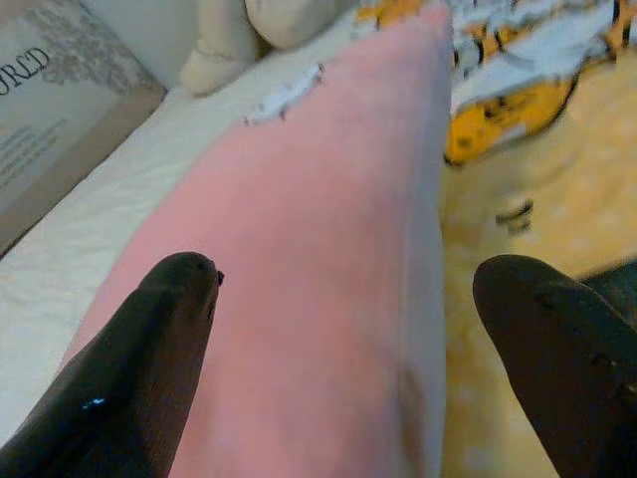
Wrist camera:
**Camera-to-pillow at (328,259) range?
(A) 3.2 in
(B) 6.6 in**
B

**Does the spot at pixel (544,131) appear closer to the camera than the spot at pixel (324,240) in this picture?
(A) Yes
(B) No**
B

**Less than 7 in between the lens and the spot at pixel (515,75)?
(A) No
(B) Yes**
A

